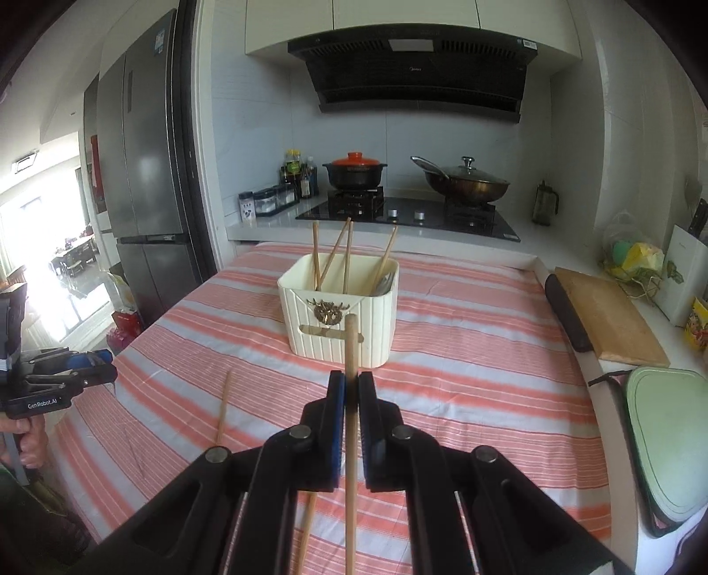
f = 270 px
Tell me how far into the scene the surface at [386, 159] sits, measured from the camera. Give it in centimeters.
113.7 centimeters
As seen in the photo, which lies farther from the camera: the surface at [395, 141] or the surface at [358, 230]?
The surface at [395, 141]
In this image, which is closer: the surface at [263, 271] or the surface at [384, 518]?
The surface at [384, 518]
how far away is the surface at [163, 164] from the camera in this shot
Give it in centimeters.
76.9 centimeters
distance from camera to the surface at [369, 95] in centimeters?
91.3 centimeters
